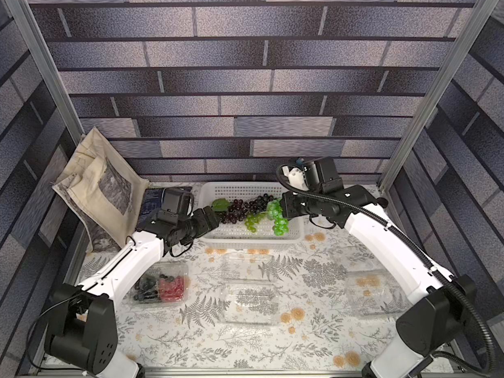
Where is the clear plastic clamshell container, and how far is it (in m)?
(163, 283), 0.888 m
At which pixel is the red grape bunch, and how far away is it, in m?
(172, 290), 0.867 m
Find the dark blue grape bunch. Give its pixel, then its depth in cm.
(146, 287), 87.9 cm
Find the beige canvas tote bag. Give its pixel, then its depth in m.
(101, 191), 0.946 m
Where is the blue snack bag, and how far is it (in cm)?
(152, 199), 112.0 cm
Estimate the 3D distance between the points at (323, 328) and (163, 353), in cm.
46.3
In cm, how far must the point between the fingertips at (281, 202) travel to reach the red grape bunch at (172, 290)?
40.6
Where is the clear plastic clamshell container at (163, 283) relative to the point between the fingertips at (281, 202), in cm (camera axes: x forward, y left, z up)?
5.1, 34.6, -24.0
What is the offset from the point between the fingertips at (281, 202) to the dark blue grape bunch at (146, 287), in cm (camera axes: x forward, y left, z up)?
4.2, 39.3, -25.1
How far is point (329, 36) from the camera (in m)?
0.853
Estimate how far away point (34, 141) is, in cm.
85.0
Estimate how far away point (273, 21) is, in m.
0.822
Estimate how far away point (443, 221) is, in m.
0.931
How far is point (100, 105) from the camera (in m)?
0.999
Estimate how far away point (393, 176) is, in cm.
122.0
